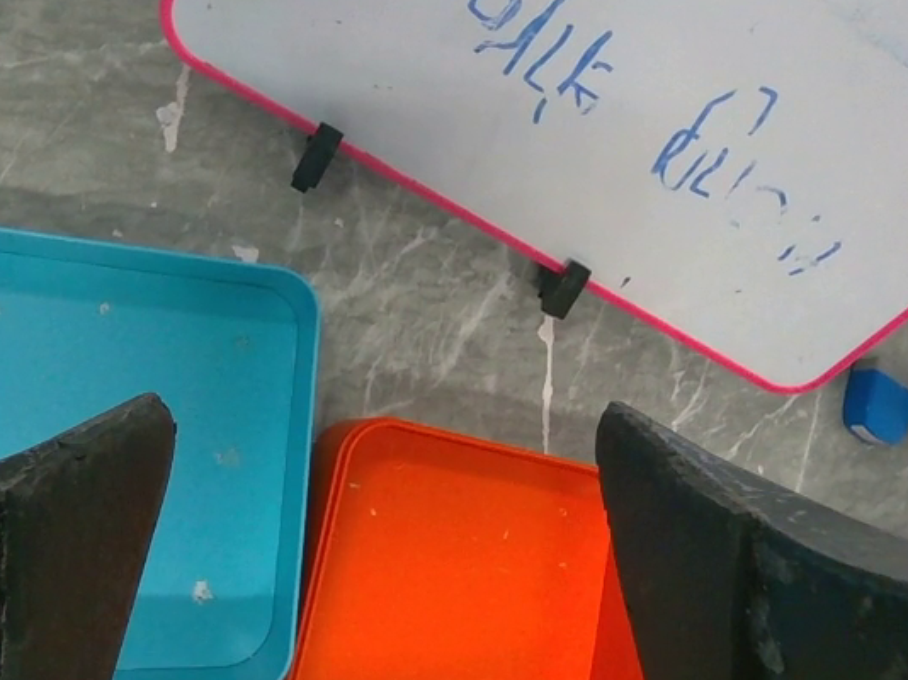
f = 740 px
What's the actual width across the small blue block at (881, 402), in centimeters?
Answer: 5.0
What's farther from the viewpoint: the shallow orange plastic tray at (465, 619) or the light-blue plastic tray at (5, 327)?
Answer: shallow orange plastic tray
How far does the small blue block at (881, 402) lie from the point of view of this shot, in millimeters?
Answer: 495
